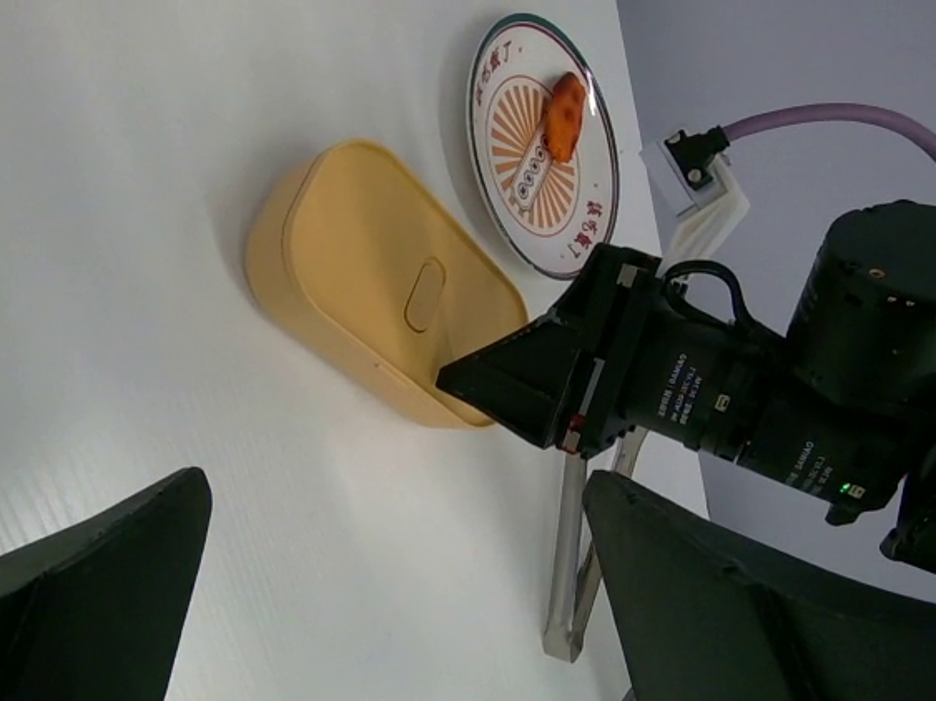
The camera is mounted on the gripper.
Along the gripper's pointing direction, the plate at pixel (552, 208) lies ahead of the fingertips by 15.2 in.
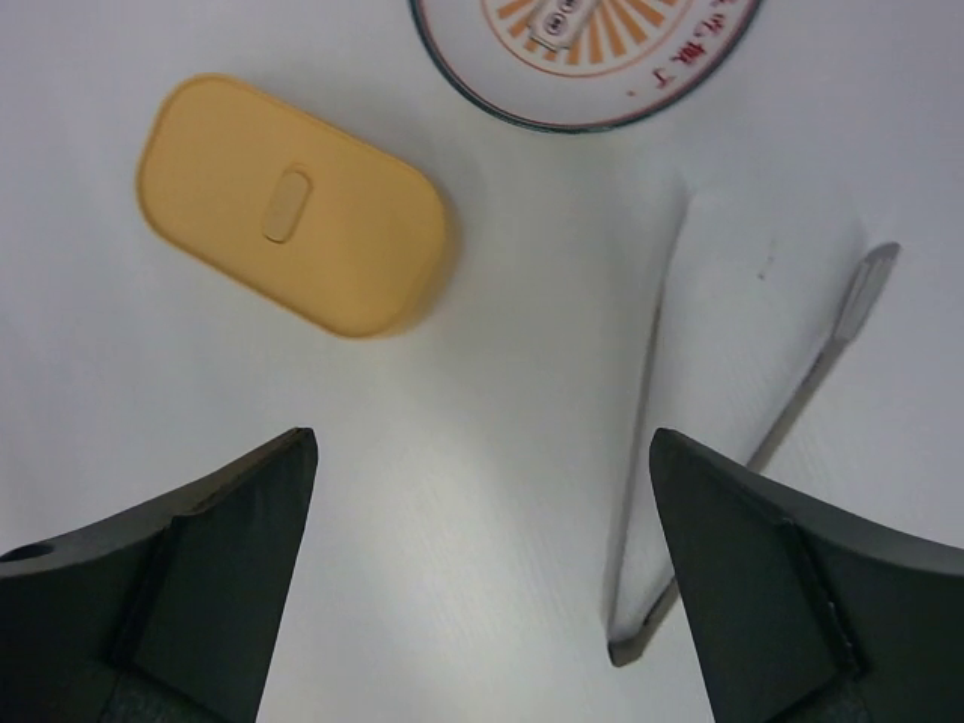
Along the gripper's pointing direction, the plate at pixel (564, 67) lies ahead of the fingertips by 10.7 in.
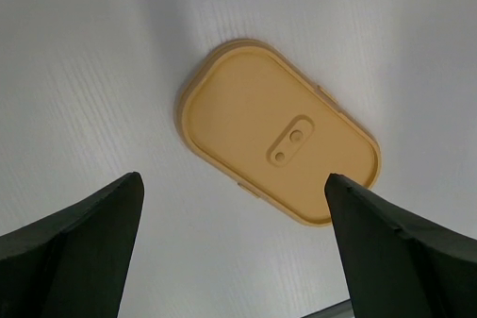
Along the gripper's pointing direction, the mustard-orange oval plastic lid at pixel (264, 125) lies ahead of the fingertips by 4.5 in.
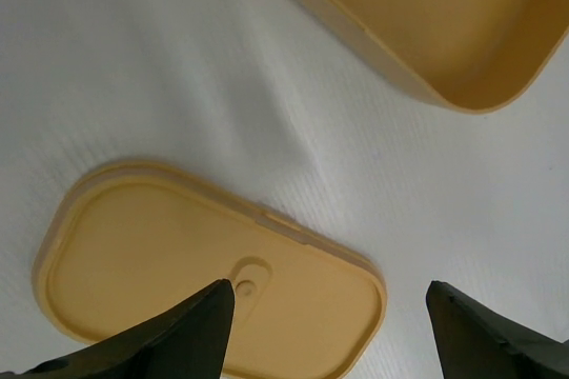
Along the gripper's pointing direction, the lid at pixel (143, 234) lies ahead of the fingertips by 1.7 in.
